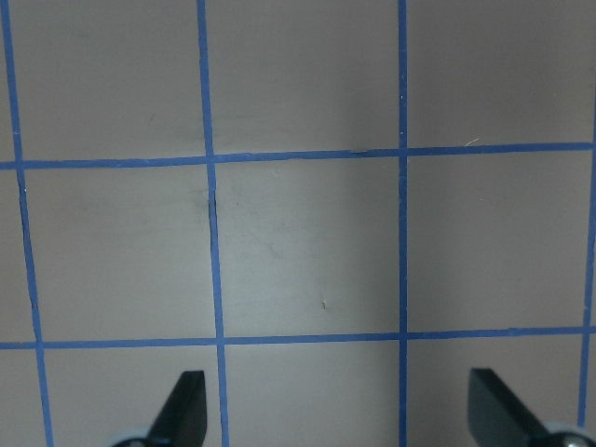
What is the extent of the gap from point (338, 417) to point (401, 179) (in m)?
0.328

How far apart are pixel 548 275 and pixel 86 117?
0.617 meters

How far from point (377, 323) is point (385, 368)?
62mm

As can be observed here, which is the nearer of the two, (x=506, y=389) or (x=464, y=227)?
(x=506, y=389)

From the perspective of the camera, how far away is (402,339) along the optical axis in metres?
0.565

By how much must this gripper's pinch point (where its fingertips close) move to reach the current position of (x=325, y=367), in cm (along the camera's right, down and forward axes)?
(1.9, 13.3, 40.9)

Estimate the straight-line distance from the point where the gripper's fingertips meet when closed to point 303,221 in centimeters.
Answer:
39.1

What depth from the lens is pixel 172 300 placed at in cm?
55.9

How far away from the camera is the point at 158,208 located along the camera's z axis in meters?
0.545

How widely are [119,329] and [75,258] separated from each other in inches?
4.24

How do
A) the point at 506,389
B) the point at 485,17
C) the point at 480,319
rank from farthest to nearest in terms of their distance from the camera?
1. the point at 480,319
2. the point at 485,17
3. the point at 506,389

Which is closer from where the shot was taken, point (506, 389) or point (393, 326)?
point (506, 389)

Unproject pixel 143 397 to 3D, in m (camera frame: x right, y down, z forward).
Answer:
(-0.212, 0.234, 0.576)

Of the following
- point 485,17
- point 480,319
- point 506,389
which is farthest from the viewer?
point 480,319

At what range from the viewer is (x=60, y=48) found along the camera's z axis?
20.53 inches

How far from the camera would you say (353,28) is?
0.517 metres

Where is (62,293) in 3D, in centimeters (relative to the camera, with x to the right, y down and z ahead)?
(-31.1, 9.2, 55.9)

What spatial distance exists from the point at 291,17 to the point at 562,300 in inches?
19.47

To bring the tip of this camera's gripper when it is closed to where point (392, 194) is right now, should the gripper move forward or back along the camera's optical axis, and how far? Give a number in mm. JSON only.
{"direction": "forward", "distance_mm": 381}

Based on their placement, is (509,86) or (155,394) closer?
(509,86)

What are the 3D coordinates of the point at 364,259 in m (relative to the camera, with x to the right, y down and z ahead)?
(0.080, 0.047, 0.552)

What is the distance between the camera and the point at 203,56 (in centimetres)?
52.2

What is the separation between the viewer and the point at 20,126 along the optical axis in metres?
0.533

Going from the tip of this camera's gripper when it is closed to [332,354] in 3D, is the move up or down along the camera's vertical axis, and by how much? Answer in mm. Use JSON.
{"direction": "down", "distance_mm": 115}

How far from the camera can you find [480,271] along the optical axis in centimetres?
55.3

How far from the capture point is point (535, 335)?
563 mm

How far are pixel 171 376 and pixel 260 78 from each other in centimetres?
40.2
